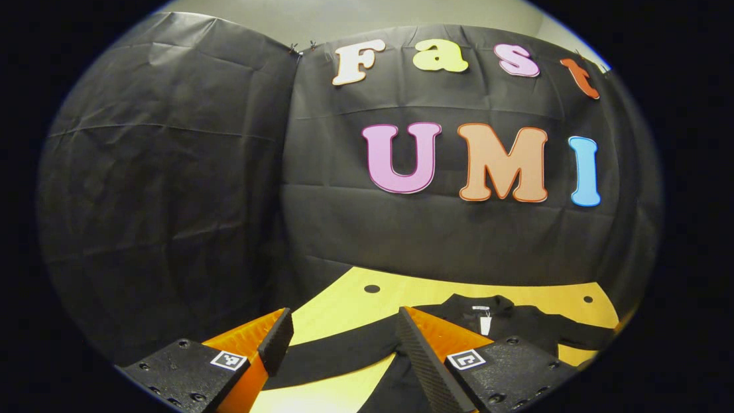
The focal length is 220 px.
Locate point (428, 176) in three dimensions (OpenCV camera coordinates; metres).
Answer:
(0.218, -0.119, 0.710)

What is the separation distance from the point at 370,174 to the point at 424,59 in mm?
637

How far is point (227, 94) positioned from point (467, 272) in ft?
3.93

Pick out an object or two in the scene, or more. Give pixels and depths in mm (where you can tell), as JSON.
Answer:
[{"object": "light wooden table", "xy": [348, 299], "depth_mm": 540}, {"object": "black long-sleeved garment", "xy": [506, 330]}]

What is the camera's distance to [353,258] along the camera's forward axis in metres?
0.84

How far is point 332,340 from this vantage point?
1.198ft

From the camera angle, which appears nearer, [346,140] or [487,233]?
[487,233]

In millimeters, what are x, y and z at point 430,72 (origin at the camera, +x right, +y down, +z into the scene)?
(275, -616, 663)

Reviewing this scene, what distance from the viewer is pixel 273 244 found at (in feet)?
2.83

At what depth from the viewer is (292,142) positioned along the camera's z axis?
0.93 m

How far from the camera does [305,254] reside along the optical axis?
930mm

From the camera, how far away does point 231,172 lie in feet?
2.12

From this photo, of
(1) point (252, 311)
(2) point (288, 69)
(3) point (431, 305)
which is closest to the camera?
(3) point (431, 305)

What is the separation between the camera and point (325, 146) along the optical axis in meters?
0.87

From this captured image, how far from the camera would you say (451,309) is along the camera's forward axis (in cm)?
45.7

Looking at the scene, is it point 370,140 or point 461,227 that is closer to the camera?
point 461,227

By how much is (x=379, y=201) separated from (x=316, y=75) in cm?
83.6

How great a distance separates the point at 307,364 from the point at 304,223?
2.336 feet
